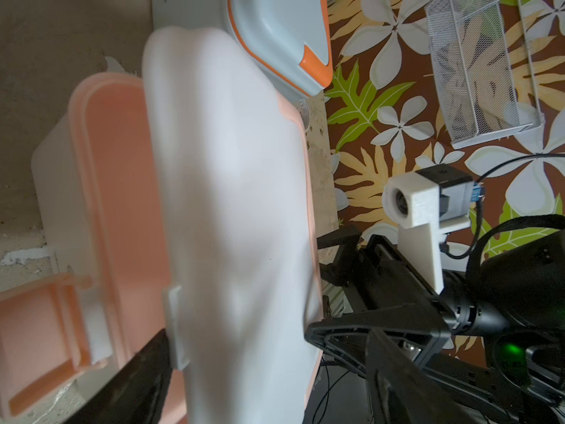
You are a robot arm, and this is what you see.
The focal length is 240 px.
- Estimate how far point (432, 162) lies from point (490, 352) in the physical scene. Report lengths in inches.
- Approximately 19.0 inches.
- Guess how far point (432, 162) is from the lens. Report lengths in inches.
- Roughly 23.9 inches.
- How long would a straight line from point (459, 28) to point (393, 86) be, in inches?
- Around 6.2 inches.
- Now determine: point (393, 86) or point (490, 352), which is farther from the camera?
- The farther one is point (393, 86).
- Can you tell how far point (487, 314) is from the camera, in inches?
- The camera is 8.2 inches from point (487, 314).
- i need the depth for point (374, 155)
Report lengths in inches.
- Approximately 26.9 inches.
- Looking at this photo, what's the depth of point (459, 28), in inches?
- About 21.6 inches.
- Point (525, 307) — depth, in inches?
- Point (525, 307) sits about 7.3 inches away.
